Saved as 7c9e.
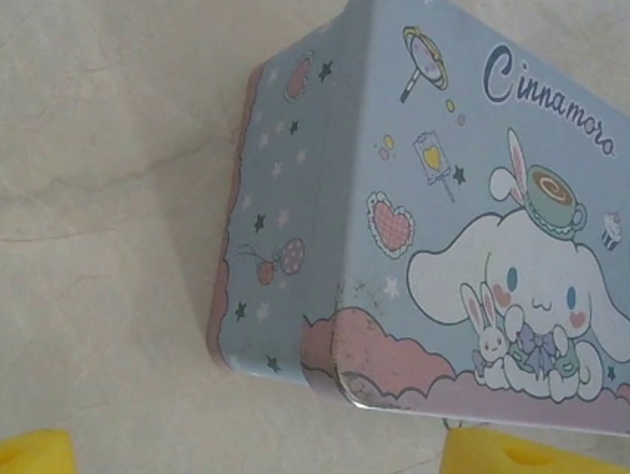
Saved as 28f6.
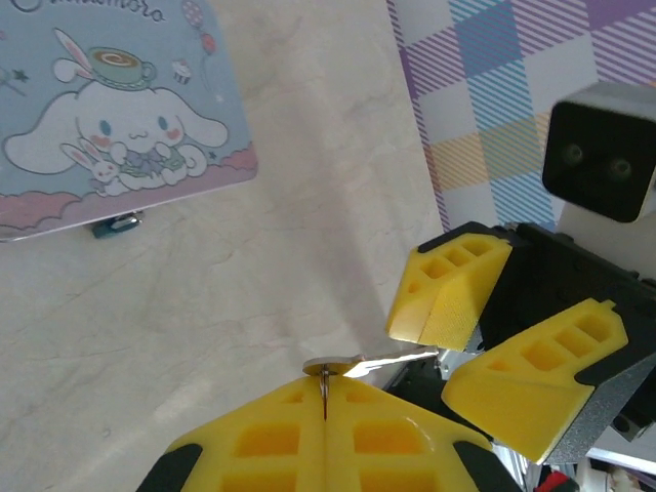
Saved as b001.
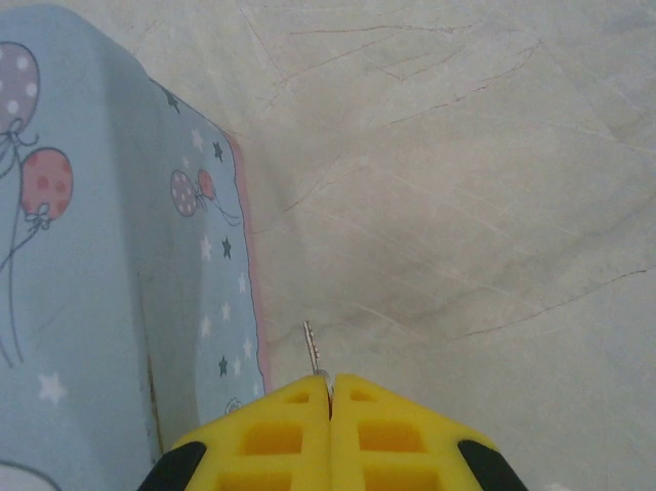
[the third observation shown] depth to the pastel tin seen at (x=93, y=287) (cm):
7
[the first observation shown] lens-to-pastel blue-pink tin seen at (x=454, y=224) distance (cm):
18
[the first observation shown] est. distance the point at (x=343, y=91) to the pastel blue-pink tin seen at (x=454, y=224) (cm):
5
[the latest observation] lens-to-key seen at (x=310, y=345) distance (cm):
14
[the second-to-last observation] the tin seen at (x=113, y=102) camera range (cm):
22
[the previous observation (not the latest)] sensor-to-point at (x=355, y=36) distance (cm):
56
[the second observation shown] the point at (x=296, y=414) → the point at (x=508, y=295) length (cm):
14
